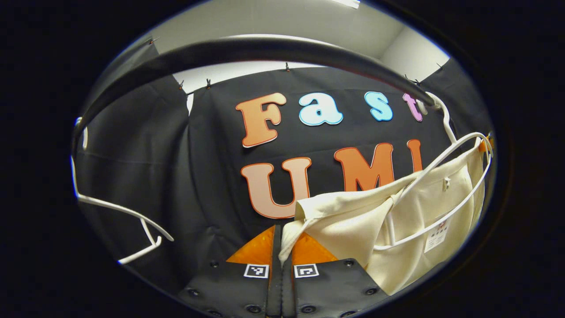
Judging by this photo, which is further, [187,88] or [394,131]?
[187,88]

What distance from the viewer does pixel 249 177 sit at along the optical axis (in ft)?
1.923

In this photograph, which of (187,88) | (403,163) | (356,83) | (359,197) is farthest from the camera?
(187,88)

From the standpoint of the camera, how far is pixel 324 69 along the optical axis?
76.7 cm

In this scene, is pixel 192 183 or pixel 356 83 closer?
pixel 192 183

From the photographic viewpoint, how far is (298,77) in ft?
2.528

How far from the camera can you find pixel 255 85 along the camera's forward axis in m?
0.782

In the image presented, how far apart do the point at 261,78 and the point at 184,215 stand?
3.292 ft

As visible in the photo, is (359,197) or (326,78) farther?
(326,78)

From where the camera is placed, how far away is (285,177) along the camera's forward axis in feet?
1.880

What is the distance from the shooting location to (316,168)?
0.569 m

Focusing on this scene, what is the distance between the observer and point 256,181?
0.579 meters

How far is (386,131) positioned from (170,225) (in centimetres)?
109.5

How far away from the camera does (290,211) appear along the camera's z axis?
0.546 m

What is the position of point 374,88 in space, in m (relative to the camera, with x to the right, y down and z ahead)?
(0.608, -0.542, 0.658)

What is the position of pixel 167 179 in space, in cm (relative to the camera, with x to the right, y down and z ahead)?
(-46.0, 8.7, 42.8)

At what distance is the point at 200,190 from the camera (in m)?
0.550

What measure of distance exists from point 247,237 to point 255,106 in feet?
2.527

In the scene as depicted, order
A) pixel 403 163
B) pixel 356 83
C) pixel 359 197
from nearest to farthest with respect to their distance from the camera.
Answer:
pixel 359 197 < pixel 403 163 < pixel 356 83

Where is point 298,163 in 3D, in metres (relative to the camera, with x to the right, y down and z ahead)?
(0.067, 0.011, 0.573)

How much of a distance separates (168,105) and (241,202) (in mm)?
684

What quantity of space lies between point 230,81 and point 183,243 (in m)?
1.123

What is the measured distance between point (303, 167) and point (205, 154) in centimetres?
46.9
